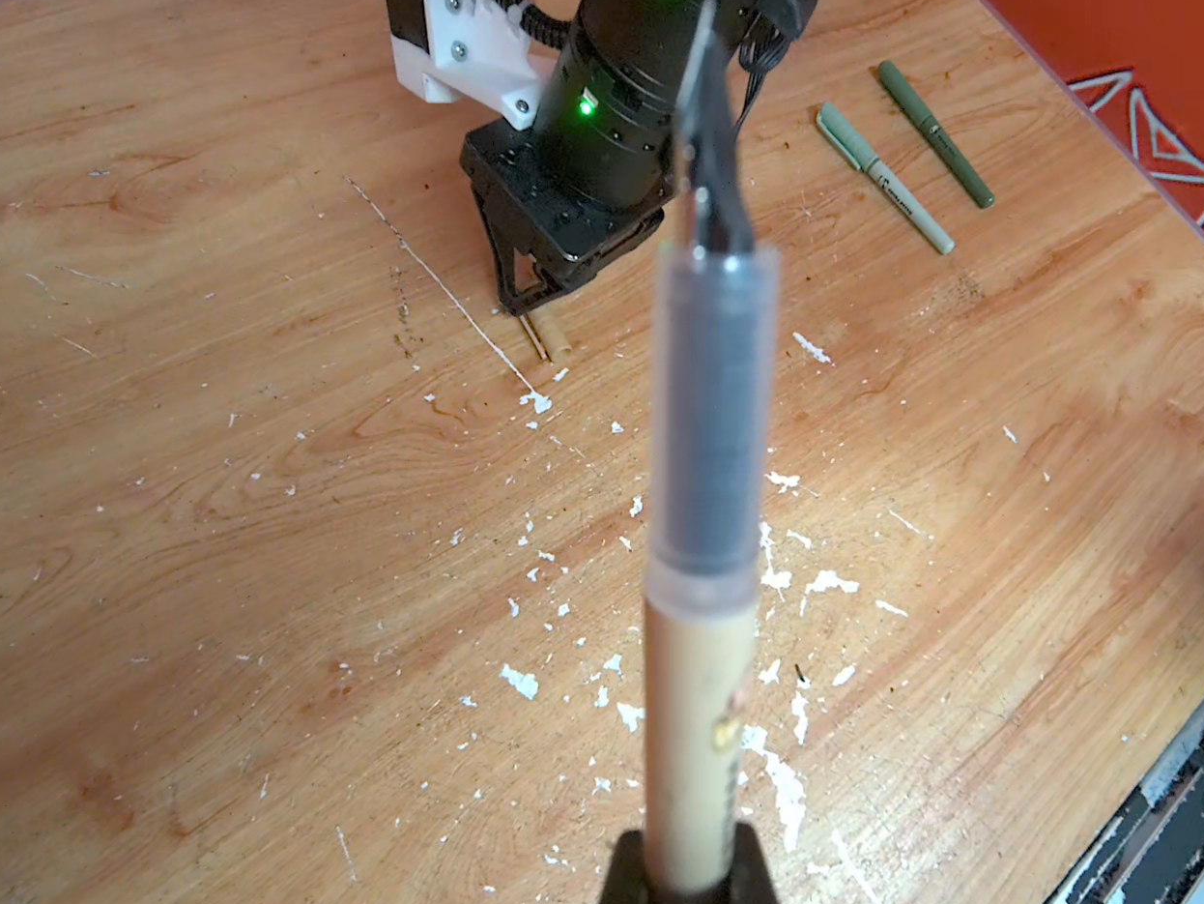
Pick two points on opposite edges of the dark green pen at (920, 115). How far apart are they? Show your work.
True size ≈ 14.0 cm
Opposite edges: (880, 64), (991, 205)
Apparent size = sqrt((991 - 880)^2 + (205 - 64)^2) = 179 px
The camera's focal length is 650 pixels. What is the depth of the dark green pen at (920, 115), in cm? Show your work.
Distance = focal length * true size / apparent size = 650 * 14.0 / 179 = 50.8 cm
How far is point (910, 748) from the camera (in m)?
0.338
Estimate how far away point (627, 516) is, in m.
0.351
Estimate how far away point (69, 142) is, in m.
0.359
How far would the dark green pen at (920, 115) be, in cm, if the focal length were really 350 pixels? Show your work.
Distance = focal length * true size / apparent size = 350 * 14.0 / 179 = 27.4 cm
